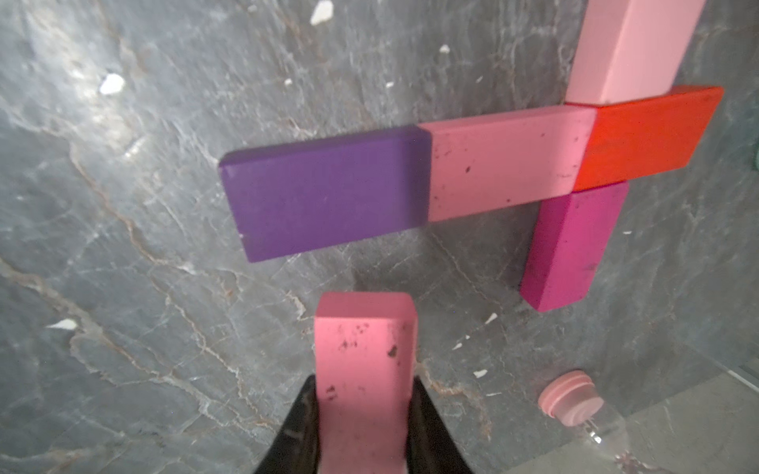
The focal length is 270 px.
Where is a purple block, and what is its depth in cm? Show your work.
Position in the image: (338, 190)
Endpoints: (231, 208), (429, 180)
Apparent span = sqrt((429 - 231)**2 + (208 - 180)**2) = 200 px
Physical span ~ 5.9 cm
Depth = focal length * physical span / apparent span = 270 * 5.9 / 200 = 8.0 cm
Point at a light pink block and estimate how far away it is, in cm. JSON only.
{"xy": [636, 35], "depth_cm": 8.0}
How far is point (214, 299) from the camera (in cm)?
10.1
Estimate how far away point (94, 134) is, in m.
0.071
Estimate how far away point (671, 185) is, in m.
0.137
